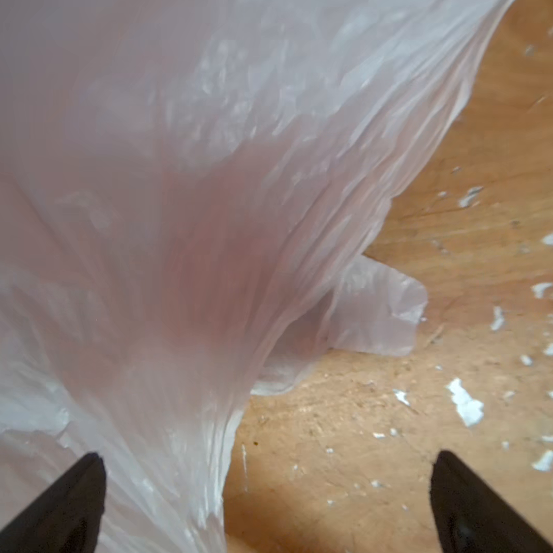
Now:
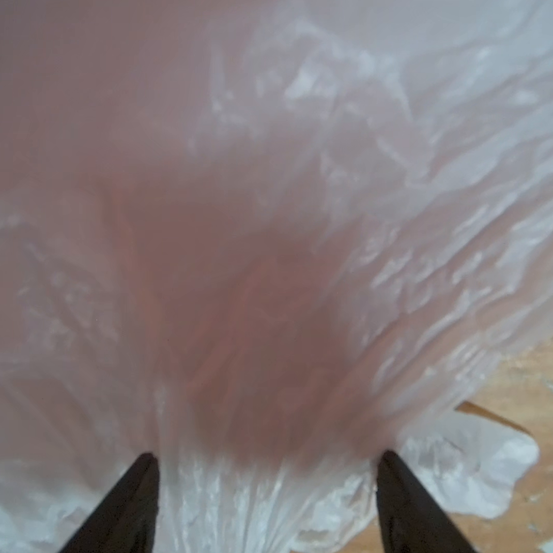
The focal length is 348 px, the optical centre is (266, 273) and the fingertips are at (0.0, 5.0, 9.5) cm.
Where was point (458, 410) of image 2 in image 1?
[372, 261]
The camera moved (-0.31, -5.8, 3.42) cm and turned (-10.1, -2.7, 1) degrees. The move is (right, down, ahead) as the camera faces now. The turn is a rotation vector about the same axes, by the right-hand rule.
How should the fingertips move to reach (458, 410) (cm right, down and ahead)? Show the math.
In image 1: (372, 261)
Lens distortion: small
Without the rotation = (372, 261) rotated by (10.1, 2.7, -1) degrees = (392, 196)
Disparity in y = 196 − 410 = -214 px
Pixels from centre = 196 − 273 = -77 px
Depth = (focal length × move down − pixels from centre × move ahead) / disparity = (348 × (-5.8) − (-77) × 3.42) / (-214) = (-2018.4 − (-263.34)) / (-214) = -1755.06 / (-214) = 8.2 cm
Right of the camera ≈ 4.5 cm
Down from the camera ≈ 3.0 cm
From the fingertips = (right, down, depth) − fingertips = (4.5, 3.0, 8.2) − (0.0, 5.0, 9.5) = (4.5, -2.0, -1.3) cm
Between the fingers? no
